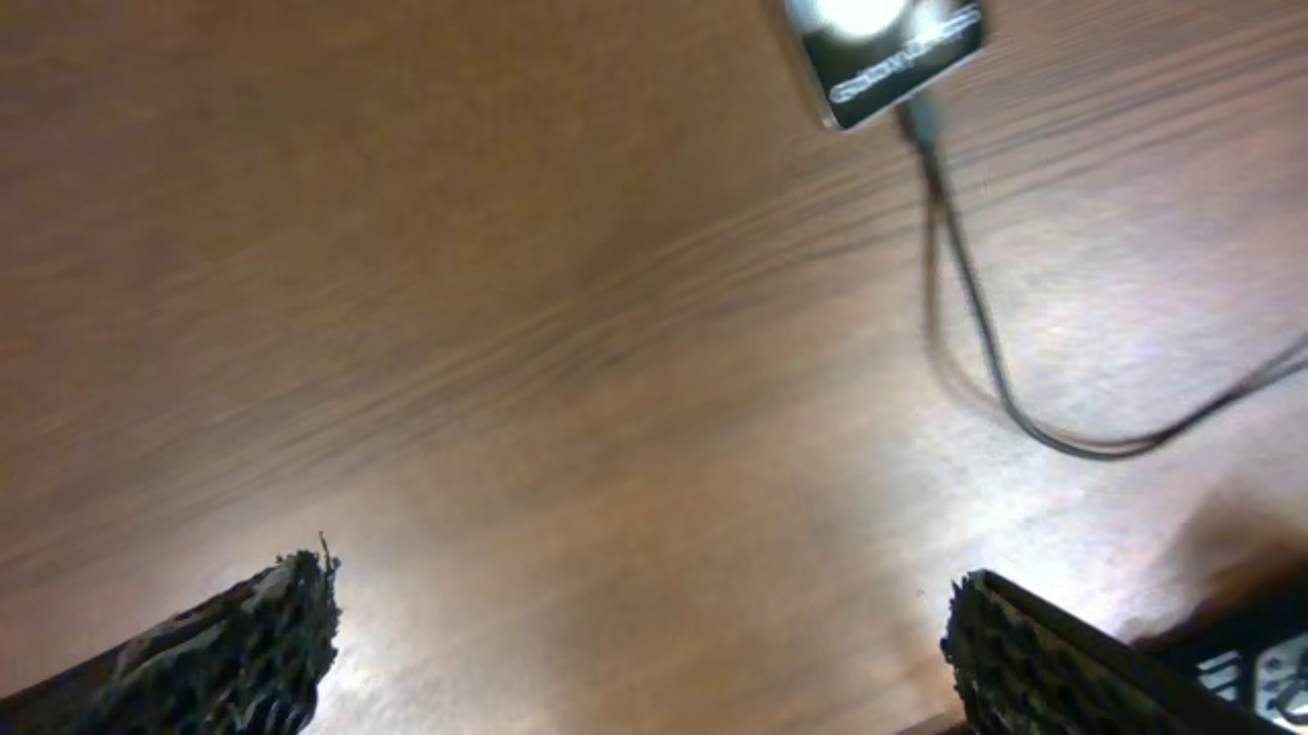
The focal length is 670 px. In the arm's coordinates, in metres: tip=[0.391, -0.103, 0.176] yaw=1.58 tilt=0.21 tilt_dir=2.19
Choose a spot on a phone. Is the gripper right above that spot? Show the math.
Phone: at (879, 43)
Where the gripper would land: (573, 306)
Error right in the picture ≈ 0.113 m
Error up in the picture ≈ 0.098 m
Picture right, in the arm's axes = (cos(yaw), sin(yaw)) = (cos(1.58), sin(1.58)) = (-0.009, 1.000)
Picture up, in the arm's axes = (-sin(yaw), cos(yaw)) = (-1.000, -0.009)
Move = error right · picture right + error up · picture up = 0.113 · (-0.009, 1.000) + 0.098 · (-1.000, -0.009) = (-0.099, 0.112) m
Goal = tip + move = (0.391, -0.103) + (-0.099, 0.112) = (0.292, 0.009) m
Distance to move = √((-0.099)² + 0.112²) = 0.149 m
Lined up (within 0.02 m)? 0.149 ≥ 0.02, so no
